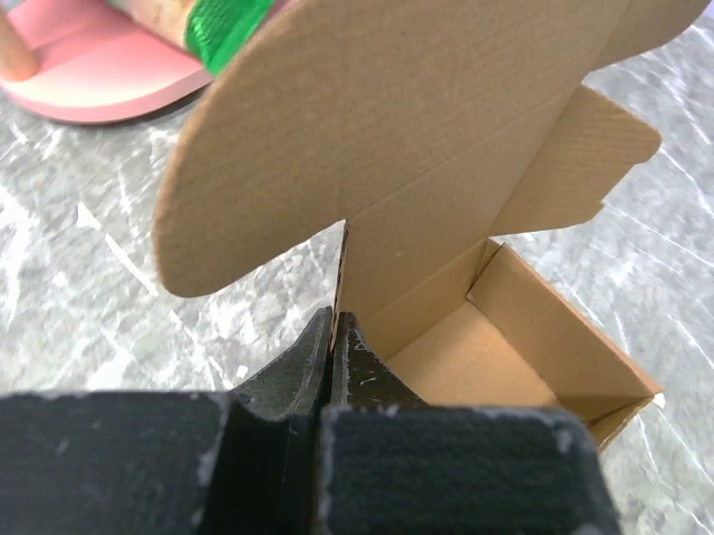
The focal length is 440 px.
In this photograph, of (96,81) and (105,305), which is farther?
(96,81)

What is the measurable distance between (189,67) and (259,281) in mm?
189

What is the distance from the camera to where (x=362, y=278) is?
5.67 inches

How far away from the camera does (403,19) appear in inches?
2.74

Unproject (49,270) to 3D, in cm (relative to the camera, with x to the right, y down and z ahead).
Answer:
(-19.8, 0.0, 28.0)

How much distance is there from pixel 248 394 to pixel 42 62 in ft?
1.265

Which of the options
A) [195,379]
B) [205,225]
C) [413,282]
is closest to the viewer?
[205,225]

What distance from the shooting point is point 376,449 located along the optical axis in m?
0.032

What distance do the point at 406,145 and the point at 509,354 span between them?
0.643ft

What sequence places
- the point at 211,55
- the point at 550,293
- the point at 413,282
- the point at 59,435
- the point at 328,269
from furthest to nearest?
the point at 211,55
the point at 328,269
the point at 550,293
the point at 413,282
the point at 59,435

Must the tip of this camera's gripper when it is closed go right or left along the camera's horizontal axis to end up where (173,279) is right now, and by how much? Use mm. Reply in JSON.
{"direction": "left", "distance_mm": 28}

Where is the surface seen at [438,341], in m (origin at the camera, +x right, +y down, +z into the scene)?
(0.050, 0.043, 0.262)

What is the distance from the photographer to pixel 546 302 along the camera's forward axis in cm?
22.5

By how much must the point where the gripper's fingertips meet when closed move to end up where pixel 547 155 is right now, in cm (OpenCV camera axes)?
(8.2, -6.4, 2.4)

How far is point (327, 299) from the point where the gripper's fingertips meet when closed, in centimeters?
12.9

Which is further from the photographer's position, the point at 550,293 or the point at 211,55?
the point at 211,55

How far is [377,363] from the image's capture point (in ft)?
0.319

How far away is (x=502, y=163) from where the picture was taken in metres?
0.152

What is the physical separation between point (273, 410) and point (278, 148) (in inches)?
1.71

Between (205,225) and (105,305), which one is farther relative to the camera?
(105,305)

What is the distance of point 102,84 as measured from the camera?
0.327m

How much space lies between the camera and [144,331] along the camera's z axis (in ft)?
0.860

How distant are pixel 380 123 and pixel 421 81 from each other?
1.1cm

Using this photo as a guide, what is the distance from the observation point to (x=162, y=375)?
0.250 m

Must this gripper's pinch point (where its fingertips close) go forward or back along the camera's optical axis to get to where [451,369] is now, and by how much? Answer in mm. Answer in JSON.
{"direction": "forward", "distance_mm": 105}

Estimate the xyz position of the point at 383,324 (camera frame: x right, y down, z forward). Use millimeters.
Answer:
(13, 25, 203)

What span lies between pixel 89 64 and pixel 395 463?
1.347ft
